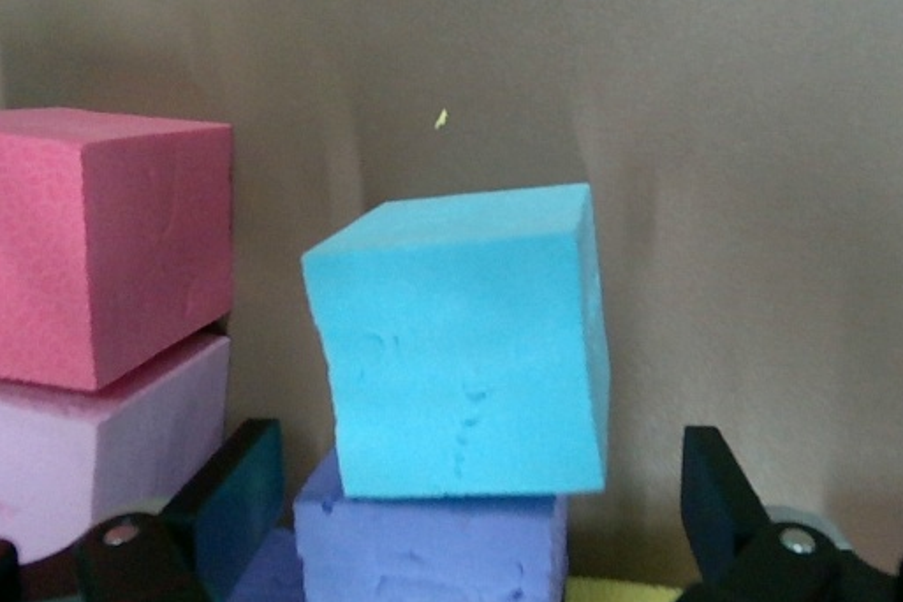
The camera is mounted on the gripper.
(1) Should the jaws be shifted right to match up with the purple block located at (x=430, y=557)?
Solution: No.
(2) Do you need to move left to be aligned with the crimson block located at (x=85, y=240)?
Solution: Yes.
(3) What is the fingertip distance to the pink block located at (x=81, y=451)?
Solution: 3.8 in.
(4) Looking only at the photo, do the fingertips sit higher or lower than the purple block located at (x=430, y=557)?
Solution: Higher.
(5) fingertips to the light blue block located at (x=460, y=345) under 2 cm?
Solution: No.
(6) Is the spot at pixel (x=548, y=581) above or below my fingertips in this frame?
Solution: Below.
